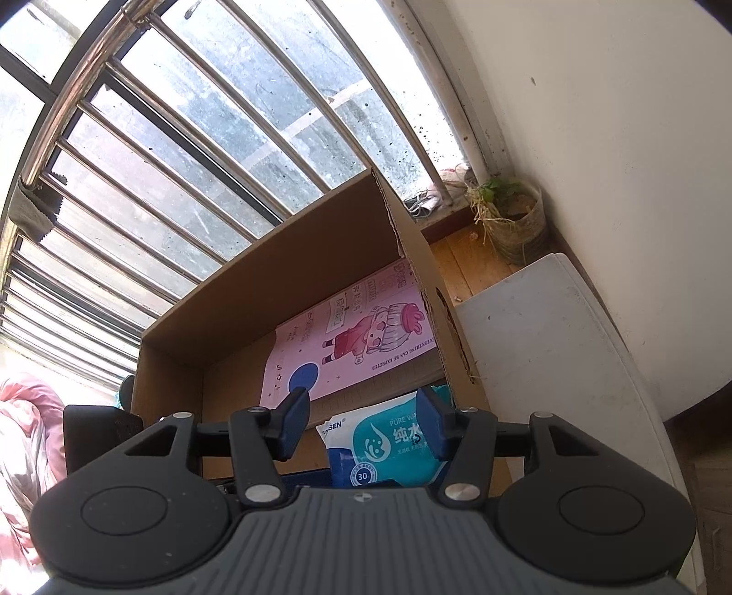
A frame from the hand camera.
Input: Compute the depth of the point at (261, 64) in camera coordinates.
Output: 0.575 m.
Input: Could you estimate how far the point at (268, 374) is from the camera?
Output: Maybe 0.342 m.
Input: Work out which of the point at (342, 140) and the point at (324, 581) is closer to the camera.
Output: I'd say the point at (324, 581).
